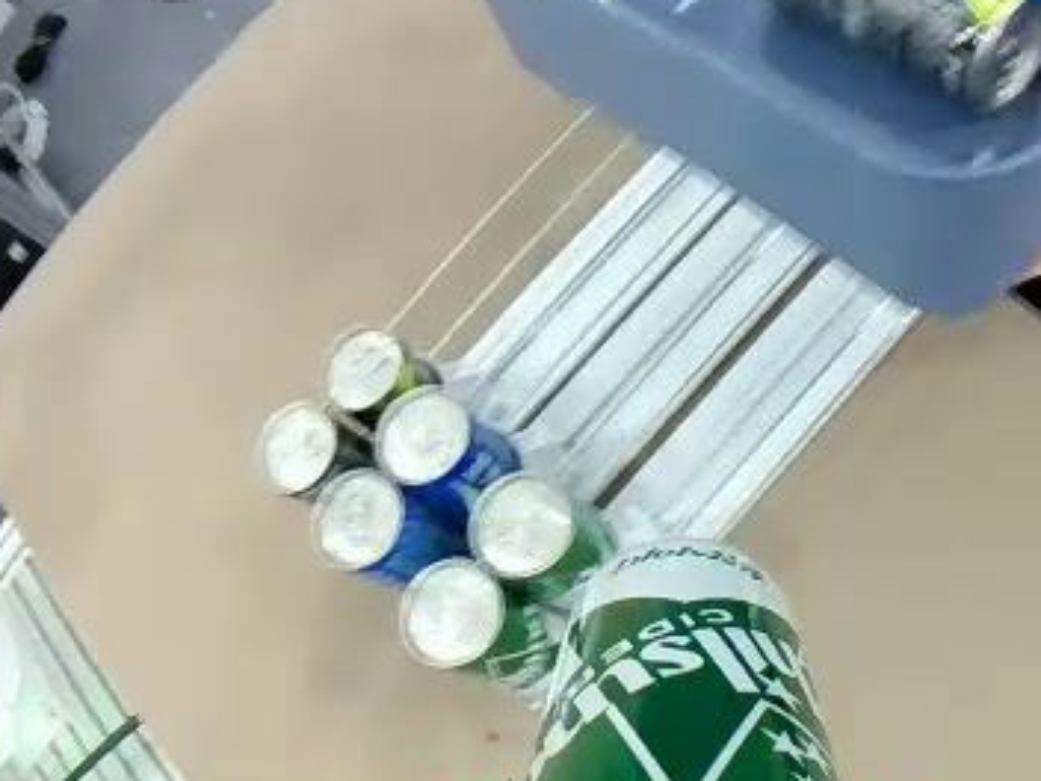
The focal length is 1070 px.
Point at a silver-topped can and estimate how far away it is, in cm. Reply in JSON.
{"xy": [374, 531], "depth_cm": 51.7}
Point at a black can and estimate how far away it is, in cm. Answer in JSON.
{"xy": [971, 34], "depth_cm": 33.7}
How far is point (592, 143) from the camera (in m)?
0.71
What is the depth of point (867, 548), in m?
0.60
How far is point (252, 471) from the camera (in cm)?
71.5
